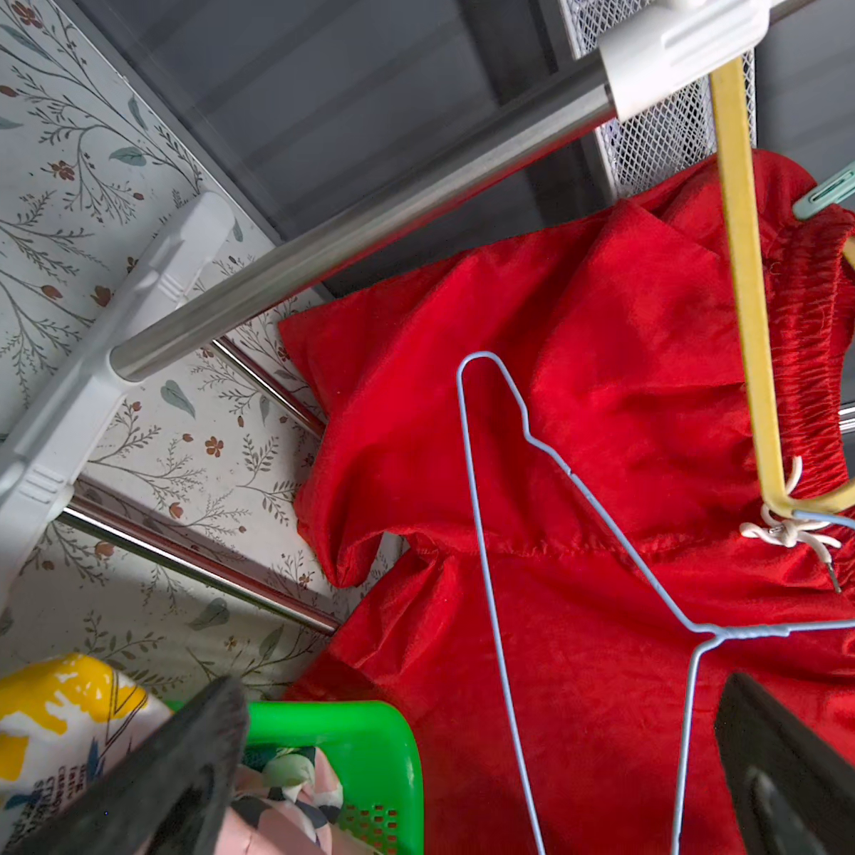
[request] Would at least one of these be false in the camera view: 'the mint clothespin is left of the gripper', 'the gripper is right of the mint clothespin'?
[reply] yes
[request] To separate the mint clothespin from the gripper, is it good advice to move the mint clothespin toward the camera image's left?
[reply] no
